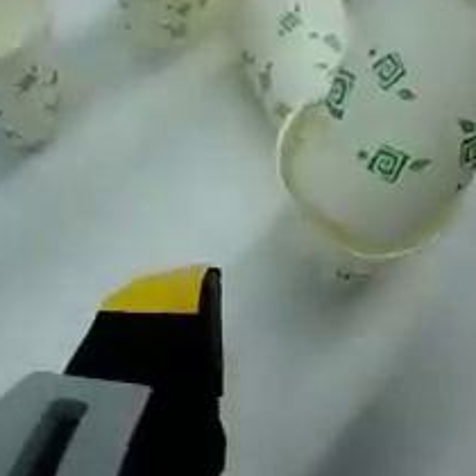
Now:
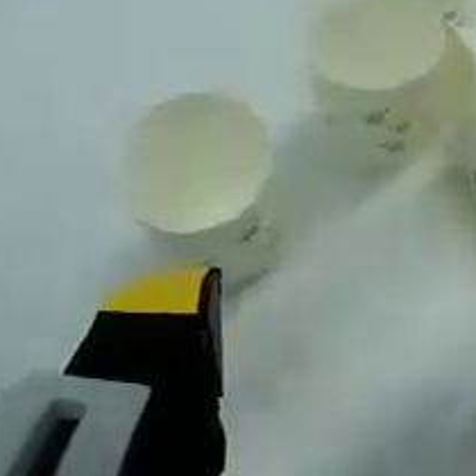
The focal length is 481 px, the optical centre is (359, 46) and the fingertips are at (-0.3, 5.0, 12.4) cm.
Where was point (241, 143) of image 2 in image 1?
out of view
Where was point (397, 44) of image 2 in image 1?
out of view
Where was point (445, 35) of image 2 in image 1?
out of view
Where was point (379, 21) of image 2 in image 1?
out of view
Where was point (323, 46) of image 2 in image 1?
out of view
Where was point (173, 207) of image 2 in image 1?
out of view
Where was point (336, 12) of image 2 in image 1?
out of view
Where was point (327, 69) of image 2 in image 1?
out of view
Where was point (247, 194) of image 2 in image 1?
[17, 37]
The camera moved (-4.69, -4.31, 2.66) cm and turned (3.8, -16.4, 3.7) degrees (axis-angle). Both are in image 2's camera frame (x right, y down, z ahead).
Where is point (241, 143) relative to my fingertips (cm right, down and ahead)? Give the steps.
Match in image 1: out of view, so can't triangulate
Depth by eye: about 19.9 cm
Right of the camera: about -5.1 cm
Down from the camera: about 4.2 cm
From the fingertips = (right, down, depth) - fingertips = (-5.1, 4.2, 19.9) - (-0.3, 5.0, 12.4) = (-4.8, -0.8, 7.5) cm
Between the fingers? no
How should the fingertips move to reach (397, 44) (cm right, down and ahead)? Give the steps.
Match in image 1: out of view, so can't triangulate
Depth by eye: about 24.3 cm
Right of the camera = (x - centre x) * depth / focal length = (397 - 359) * 24.3 / 481 = 1.9 cm
Down from the camera = (y - centre y) * depth / focal length = (44 - 46) * 24.3 / 481 = -0.1 cm
From the fingertips = (right, down, depth) - fingertips = (1.9, -0.1, 24.3) - (-0.3, 5.0, 12.4) = (2.2, -5.1, 11.9) cm
Between the fingers? no
